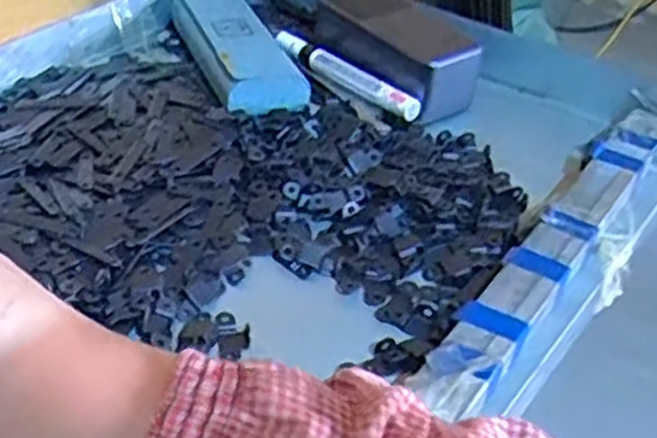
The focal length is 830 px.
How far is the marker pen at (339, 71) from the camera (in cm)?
60.3
